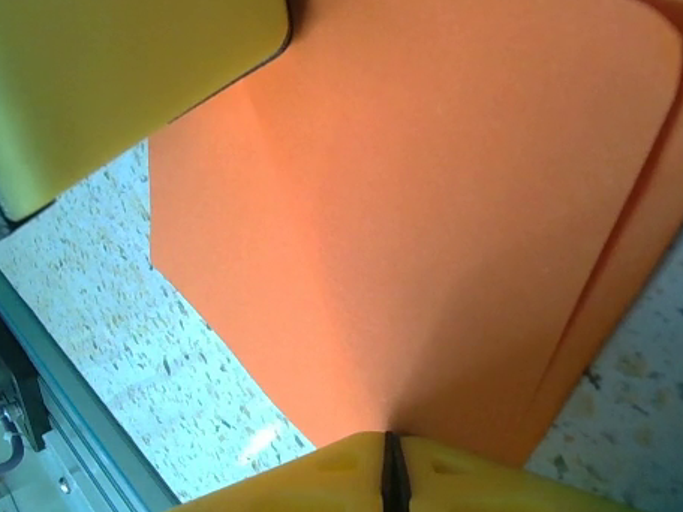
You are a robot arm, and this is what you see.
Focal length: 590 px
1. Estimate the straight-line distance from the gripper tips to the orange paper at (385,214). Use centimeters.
4.1
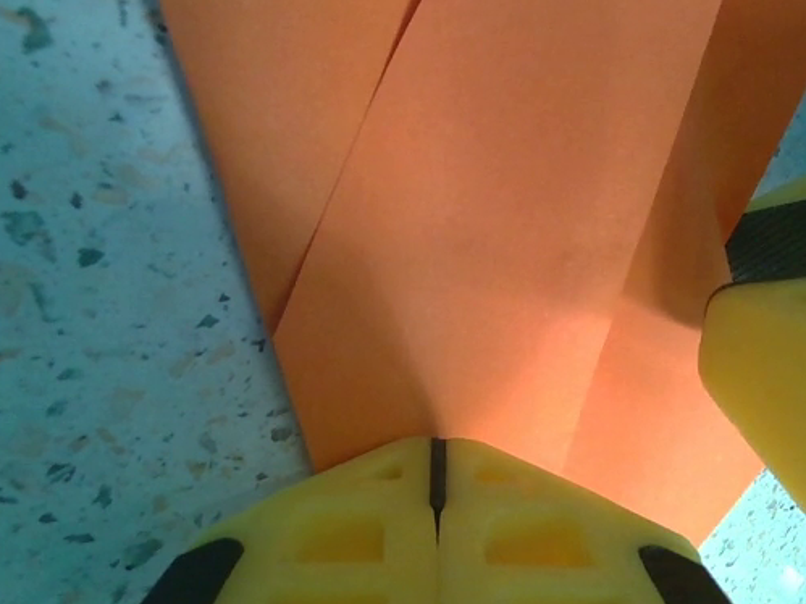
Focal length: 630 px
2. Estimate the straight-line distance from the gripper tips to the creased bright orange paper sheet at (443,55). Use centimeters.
5.9
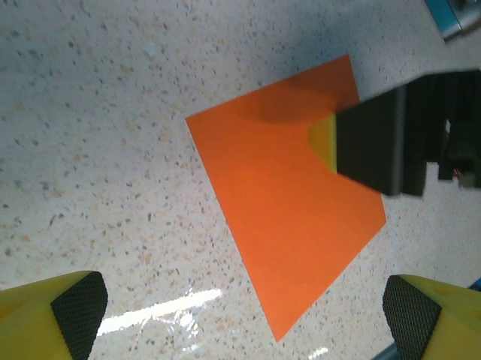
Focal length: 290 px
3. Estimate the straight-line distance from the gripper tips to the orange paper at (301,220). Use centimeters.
16.1
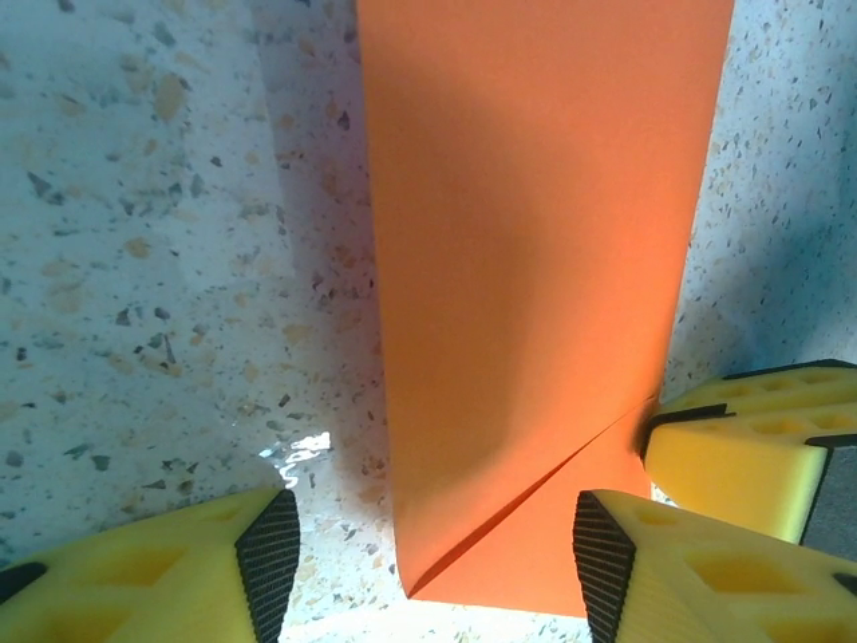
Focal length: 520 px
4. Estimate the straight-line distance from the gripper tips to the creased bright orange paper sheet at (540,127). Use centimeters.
7.4
